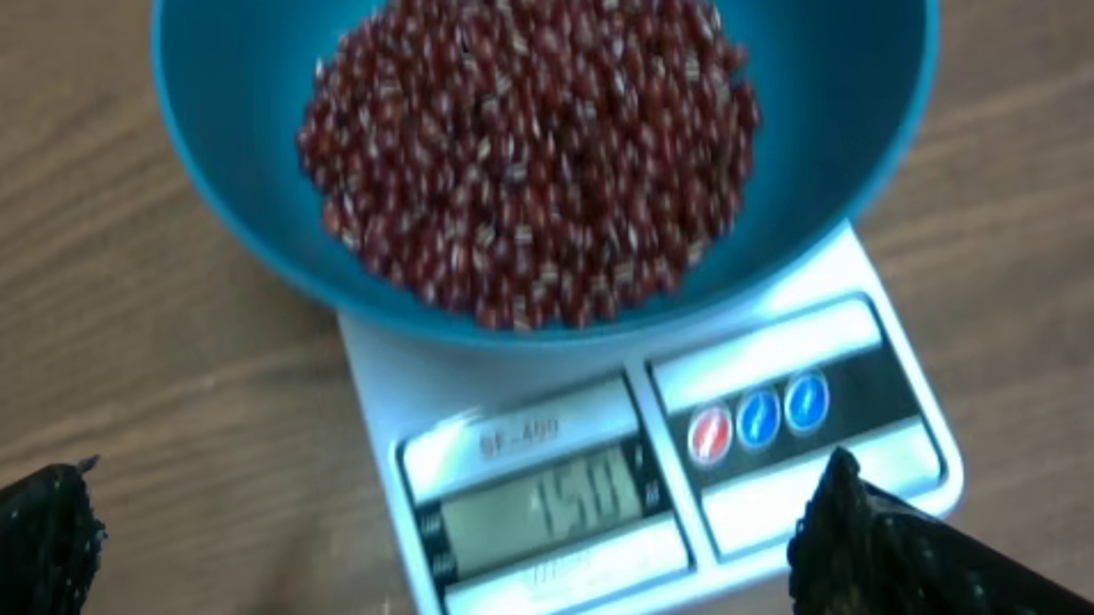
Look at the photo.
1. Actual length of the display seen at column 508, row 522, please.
5.1 cm.
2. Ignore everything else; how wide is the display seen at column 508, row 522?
Best guess: 2.0 cm.
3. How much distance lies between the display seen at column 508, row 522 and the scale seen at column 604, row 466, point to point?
It comes to 3.0 cm.
